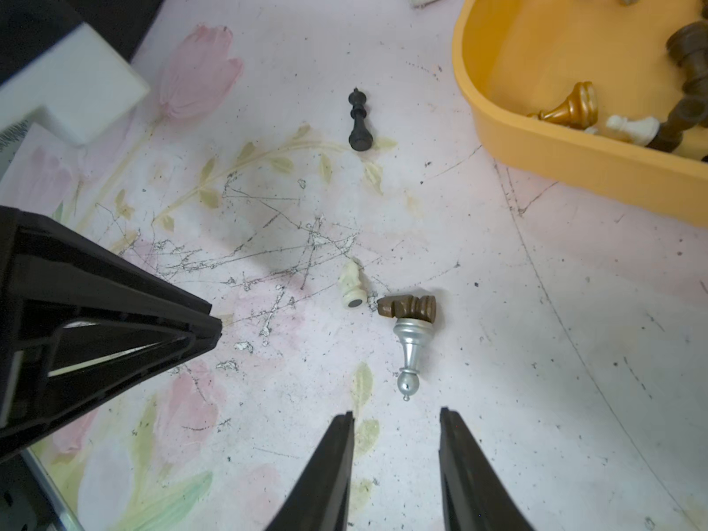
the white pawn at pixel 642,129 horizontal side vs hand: right
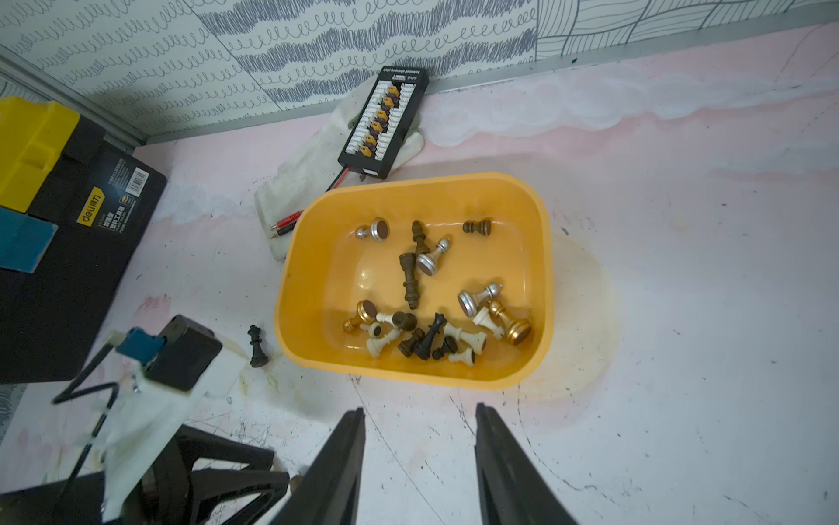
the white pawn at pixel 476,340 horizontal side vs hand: right
